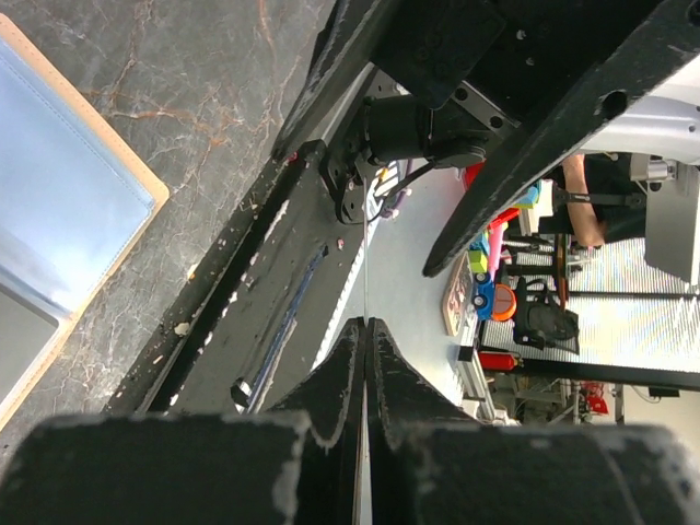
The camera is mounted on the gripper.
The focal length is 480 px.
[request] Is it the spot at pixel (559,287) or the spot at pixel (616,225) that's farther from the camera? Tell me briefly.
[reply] Looks like the spot at pixel (559,287).
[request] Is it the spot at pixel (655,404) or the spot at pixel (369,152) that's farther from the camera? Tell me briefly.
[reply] Looks like the spot at pixel (655,404).
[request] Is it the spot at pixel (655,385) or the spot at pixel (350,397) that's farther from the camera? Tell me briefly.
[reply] Looks like the spot at pixel (655,385).
